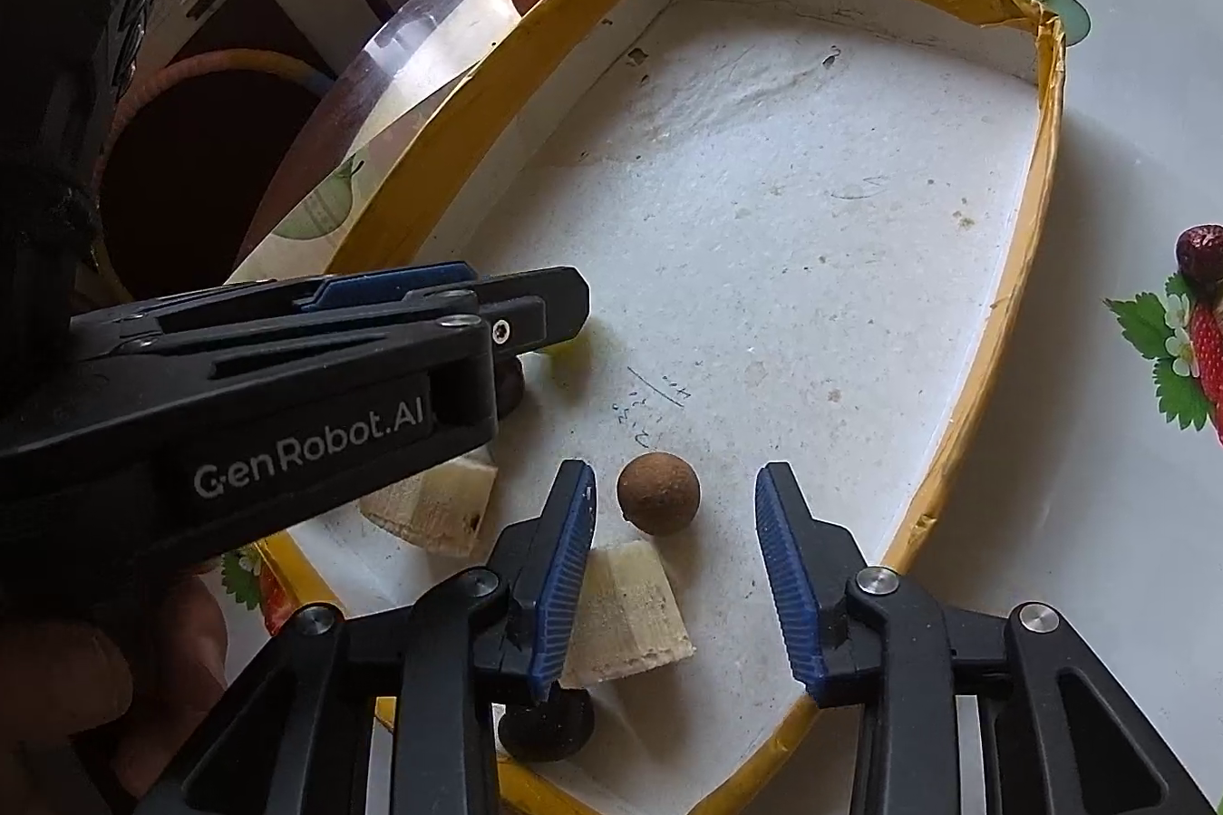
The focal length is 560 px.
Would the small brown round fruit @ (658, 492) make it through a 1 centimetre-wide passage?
no
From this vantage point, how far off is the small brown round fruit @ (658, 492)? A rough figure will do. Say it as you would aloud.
thirteen centimetres
